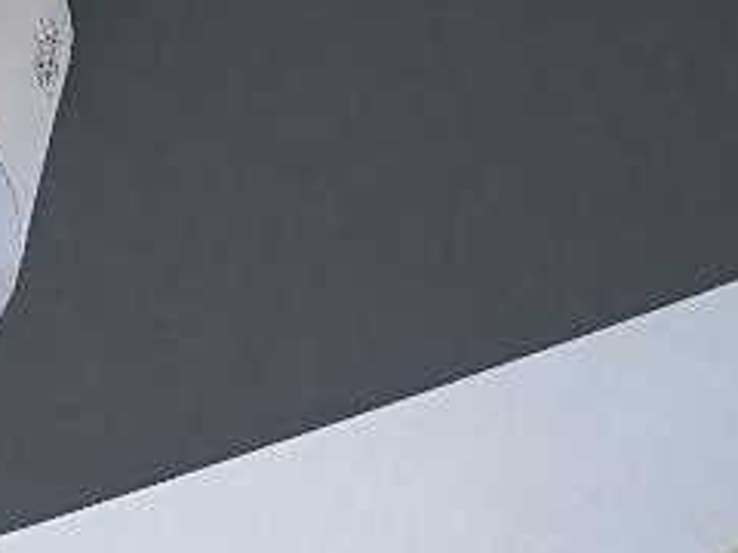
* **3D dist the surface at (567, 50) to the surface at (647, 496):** 23.6 cm
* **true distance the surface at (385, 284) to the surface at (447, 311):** 2.7 cm
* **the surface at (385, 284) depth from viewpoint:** 31.9 cm
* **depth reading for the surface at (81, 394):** 32.5 cm
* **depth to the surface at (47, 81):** 20.0 cm
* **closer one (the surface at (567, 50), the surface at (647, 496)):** The surface at (567, 50)
